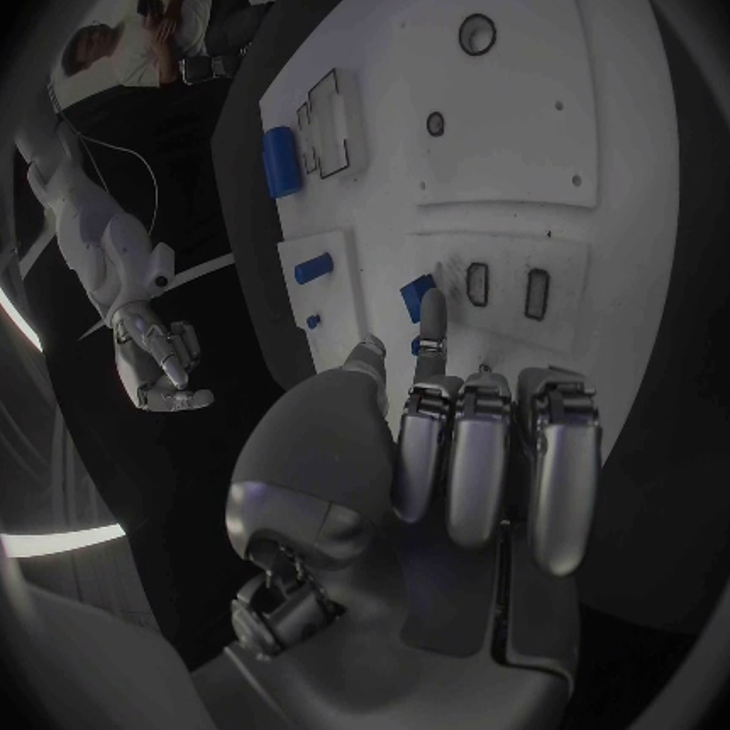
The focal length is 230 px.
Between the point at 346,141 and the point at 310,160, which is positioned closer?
the point at 346,141

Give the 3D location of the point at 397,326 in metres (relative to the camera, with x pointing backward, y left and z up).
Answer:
(-0.210, -0.029, 0.029)

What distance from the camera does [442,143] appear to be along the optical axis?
0.348 ft

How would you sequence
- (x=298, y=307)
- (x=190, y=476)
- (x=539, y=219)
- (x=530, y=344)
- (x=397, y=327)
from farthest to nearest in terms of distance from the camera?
(x=190, y=476), (x=298, y=307), (x=397, y=327), (x=530, y=344), (x=539, y=219)

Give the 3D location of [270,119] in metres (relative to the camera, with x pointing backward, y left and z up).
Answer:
(-0.215, 0.125, 0.246)

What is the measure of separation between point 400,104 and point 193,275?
1510mm

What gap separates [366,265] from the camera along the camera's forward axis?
206mm

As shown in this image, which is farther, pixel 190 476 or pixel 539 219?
pixel 190 476

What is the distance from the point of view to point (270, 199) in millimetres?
299

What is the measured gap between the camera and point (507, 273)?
0.113 metres

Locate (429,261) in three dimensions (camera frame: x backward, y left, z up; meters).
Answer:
(-0.149, -0.044, 0.057)

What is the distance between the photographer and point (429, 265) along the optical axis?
15.0 centimetres

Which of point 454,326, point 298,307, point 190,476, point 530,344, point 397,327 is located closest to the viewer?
point 530,344

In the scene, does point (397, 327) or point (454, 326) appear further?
point (397, 327)

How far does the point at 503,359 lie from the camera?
0.472ft

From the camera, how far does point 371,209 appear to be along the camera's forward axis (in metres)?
0.175

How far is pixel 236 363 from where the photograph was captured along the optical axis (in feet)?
4.545

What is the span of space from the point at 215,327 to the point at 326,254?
143.6 cm

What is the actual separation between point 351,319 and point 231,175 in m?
0.414

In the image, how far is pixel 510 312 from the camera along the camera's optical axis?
12.1 centimetres

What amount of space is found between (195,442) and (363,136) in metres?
1.480

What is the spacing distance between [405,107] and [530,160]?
3.26 inches

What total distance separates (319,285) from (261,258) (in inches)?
8.95
